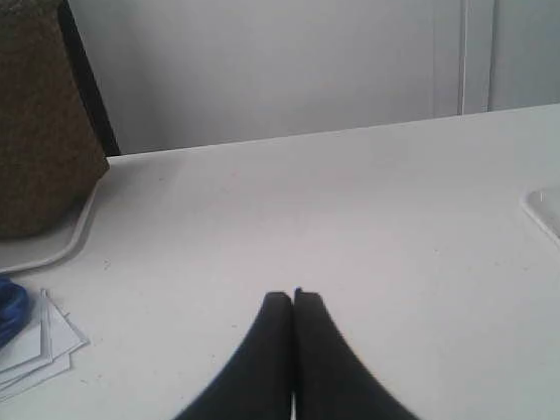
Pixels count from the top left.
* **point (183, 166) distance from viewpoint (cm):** 69.8
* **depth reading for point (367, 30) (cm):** 103.7
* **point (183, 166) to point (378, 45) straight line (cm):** 57.2
